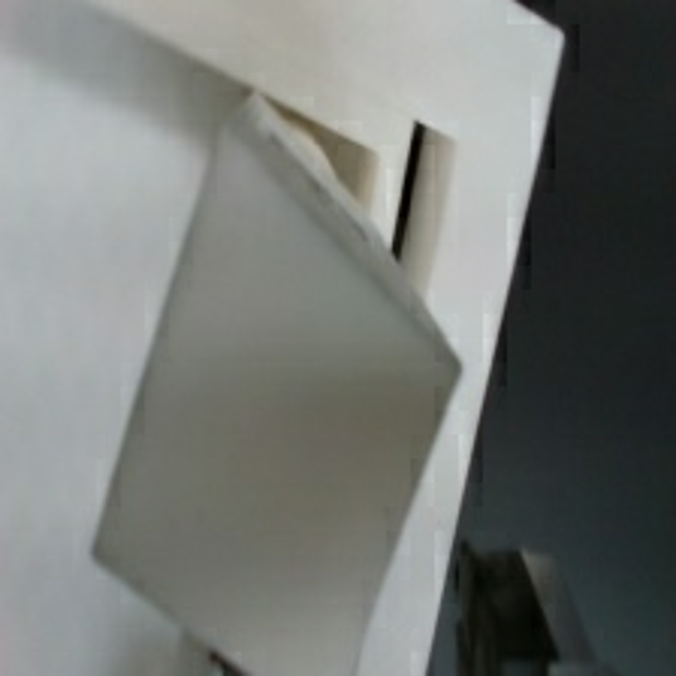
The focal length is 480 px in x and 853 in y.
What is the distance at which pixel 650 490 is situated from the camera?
0.174 metres

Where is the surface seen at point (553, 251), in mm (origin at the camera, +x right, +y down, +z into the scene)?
(67, -14, 151)

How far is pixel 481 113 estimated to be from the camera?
0.372 feet

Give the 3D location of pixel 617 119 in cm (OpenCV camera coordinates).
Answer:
(8.3, -3.6, 14.5)

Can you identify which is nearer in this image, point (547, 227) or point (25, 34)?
point (25, 34)

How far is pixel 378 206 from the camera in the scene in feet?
0.377

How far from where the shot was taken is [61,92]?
0.418ft

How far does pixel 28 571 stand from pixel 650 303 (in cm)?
20.8

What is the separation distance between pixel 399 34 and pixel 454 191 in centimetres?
2.5

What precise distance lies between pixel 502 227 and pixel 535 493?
0.239ft

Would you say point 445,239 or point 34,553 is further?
point 34,553

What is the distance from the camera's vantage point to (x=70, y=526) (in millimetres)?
151

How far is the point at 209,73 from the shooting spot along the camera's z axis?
0.130 m

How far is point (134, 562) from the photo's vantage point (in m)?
0.062

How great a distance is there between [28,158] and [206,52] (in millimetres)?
61

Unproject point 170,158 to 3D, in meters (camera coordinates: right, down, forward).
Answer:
(-0.048, -0.027, 0.133)

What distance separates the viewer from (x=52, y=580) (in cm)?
15.4

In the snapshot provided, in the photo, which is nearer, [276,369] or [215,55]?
[276,369]

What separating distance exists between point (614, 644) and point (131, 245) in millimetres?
191

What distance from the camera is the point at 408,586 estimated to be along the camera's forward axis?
0.138 metres

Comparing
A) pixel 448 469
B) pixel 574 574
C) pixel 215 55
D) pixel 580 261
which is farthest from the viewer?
pixel 574 574

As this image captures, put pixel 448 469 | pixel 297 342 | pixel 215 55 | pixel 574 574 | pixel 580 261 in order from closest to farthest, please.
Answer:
pixel 297 342, pixel 215 55, pixel 448 469, pixel 580 261, pixel 574 574
